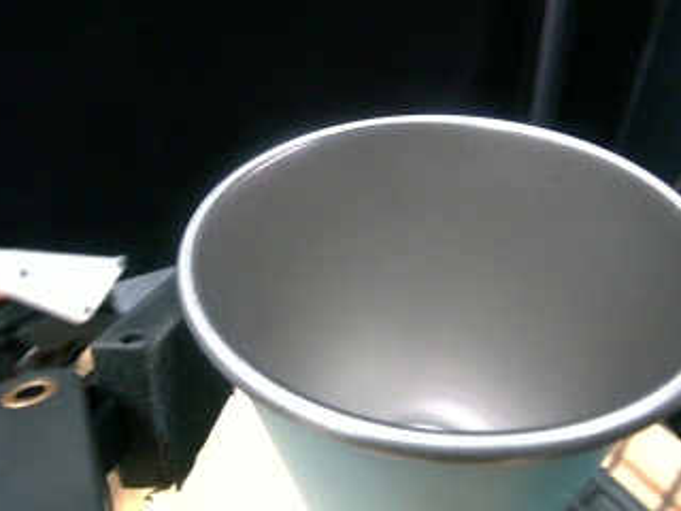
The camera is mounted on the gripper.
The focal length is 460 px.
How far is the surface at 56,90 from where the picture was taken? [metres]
0.839

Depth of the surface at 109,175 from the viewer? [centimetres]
94.0

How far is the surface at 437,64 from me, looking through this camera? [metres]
1.224

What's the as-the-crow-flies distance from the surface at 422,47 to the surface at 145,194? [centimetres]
75.9

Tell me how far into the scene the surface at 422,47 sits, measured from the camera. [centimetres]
117.7

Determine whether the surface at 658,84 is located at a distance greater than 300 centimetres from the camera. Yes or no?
no

